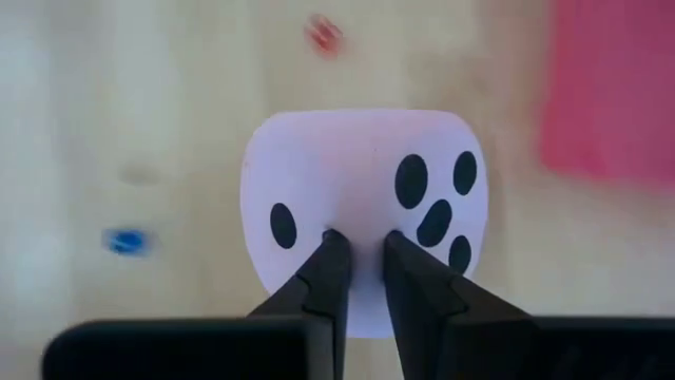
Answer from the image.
How far is the spot at pixel (572, 234) to the spot at pixel (578, 323)?
A) 21 cm B) 11 cm C) 6 cm

A)

Would the spot at pixel (572, 234) be more than 44 cm from the camera in this shot?
A) No B) Yes

A)

Please report the distance between the lens and the spot at pixel (378, 90).
A) 21 cm B) 15 cm

A)

I'm trying to figure out how much farther back the spot at pixel (606, 128) is than the spot at pixel (578, 323). Any idea?
A) 10 cm B) 17 cm

B)

What's the depth of the spot at pixel (222, 115) in this frame?
A) 22 cm B) 9 cm C) 14 cm D) 34 cm

A)

If you stretched a string from the spot at pixel (606, 128) straight to the spot at pixel (378, 90), how long would it be?
A) 21 cm B) 14 cm

B)

